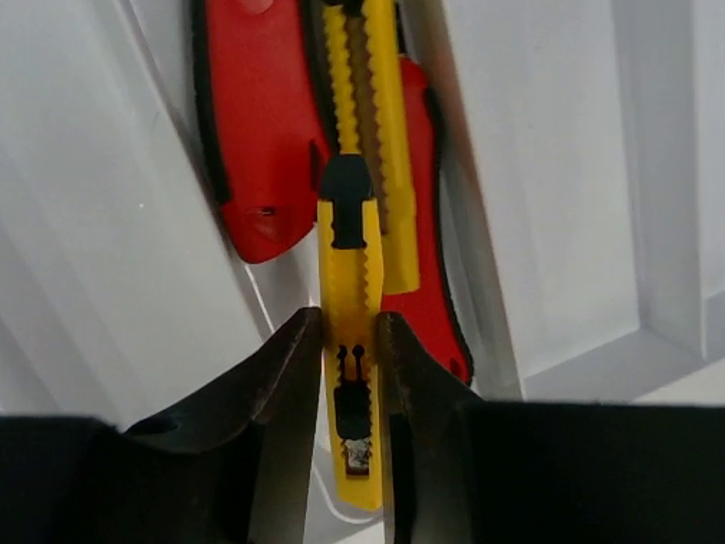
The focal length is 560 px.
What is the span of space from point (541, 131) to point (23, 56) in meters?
0.17

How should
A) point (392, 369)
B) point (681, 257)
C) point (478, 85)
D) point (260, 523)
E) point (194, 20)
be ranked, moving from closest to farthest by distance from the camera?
point (260, 523)
point (392, 369)
point (194, 20)
point (478, 85)
point (681, 257)

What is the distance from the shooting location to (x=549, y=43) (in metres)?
0.19

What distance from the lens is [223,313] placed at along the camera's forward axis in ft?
0.64

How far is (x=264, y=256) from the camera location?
0.557 ft

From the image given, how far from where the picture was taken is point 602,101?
0.670ft

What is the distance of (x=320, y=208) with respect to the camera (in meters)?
0.14

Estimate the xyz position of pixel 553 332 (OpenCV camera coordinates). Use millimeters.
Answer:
(81, 26, 238)

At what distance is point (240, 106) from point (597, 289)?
6.53 inches

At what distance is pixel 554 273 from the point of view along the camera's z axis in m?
0.23

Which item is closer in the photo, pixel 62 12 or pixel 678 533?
pixel 678 533

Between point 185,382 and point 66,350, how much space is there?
1.60 inches

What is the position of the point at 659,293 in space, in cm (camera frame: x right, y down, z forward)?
(12.8, 0.9, 24.0)

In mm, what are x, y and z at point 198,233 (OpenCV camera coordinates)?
(-53, -13, 183)

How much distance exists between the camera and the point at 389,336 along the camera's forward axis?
121 millimetres

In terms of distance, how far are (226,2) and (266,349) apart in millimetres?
92

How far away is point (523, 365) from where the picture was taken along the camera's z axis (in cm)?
24.0

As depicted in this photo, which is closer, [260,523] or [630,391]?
[260,523]

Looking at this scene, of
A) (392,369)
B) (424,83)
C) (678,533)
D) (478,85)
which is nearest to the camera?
(678,533)

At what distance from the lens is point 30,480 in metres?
0.03

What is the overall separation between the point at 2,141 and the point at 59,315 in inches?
2.21

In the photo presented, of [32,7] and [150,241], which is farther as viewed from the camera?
[150,241]

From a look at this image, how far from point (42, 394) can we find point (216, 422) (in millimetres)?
146
